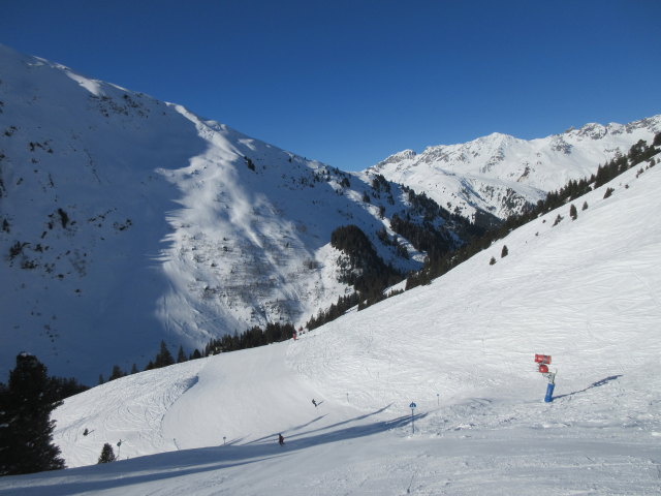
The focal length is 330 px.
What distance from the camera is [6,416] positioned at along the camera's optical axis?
56.3 feet

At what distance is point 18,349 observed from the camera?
201ft

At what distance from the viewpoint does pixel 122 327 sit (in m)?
72.4

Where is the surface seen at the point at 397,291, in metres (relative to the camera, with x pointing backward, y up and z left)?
(-56.47, -7.44, -11.30)

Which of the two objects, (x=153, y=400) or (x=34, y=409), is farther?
(x=153, y=400)

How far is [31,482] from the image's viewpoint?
8.58 m

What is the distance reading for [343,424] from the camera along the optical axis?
58.0 feet

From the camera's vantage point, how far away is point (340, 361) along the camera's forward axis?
28125 millimetres

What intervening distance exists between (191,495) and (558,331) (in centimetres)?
2050

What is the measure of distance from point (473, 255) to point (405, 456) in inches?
1911

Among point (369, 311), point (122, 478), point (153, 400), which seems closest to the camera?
point (122, 478)

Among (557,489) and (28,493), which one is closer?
(557,489)

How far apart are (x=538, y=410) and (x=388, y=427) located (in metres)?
6.20

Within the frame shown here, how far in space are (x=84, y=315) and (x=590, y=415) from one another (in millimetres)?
87615

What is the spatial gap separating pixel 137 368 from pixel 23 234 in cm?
4498

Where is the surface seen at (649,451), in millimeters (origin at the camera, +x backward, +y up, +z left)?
(-6055, -3690, -5793)

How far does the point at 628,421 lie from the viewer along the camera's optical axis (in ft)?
28.3

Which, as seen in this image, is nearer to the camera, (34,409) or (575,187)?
(34,409)

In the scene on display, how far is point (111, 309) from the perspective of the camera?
7538cm

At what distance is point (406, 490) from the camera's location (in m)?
5.64

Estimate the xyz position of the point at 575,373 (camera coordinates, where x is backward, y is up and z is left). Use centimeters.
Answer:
(-1563, -589, -1151)

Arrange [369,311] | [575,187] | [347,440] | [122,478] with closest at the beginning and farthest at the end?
[122,478] < [347,440] < [369,311] < [575,187]

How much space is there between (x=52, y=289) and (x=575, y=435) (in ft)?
306
